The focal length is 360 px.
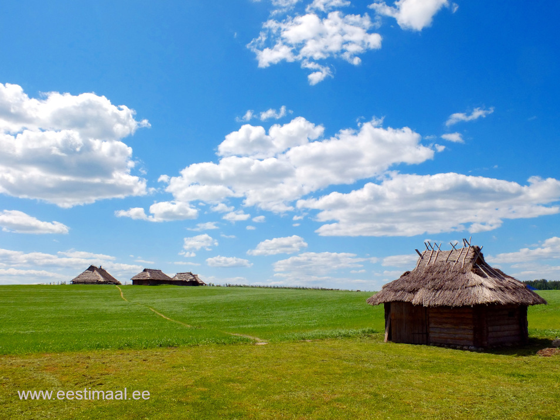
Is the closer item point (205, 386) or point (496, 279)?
point (205, 386)

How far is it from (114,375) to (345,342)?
12.9 m

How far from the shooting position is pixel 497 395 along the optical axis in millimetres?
11021

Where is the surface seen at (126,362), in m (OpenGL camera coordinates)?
(-6.47, -6.43, -15.45)

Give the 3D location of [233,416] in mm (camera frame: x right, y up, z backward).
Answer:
(-1205, -5402, -9524)

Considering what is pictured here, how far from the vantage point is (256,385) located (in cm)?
1228

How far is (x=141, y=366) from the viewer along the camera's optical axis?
14734 millimetres

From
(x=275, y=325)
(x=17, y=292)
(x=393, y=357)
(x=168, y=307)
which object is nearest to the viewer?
(x=393, y=357)

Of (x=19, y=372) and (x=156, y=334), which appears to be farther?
(x=156, y=334)

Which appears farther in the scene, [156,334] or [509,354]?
[156,334]

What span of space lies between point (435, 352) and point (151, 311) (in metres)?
29.6

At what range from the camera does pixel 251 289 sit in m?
77.7

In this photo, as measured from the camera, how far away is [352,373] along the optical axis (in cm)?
1388

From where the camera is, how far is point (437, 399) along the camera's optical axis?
10740 mm

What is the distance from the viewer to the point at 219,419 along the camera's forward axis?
9.30 metres

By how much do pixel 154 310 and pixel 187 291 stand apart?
986 inches

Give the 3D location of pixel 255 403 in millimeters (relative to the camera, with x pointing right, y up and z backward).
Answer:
(-689, -5581, -10518)

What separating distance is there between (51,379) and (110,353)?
16.3ft

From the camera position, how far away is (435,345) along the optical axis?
20.4 meters

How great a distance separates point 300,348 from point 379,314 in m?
18.8

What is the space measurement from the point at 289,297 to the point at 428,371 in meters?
40.2

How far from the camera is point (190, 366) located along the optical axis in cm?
1469

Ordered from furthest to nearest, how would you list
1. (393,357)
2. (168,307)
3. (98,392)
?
(168,307) > (393,357) > (98,392)
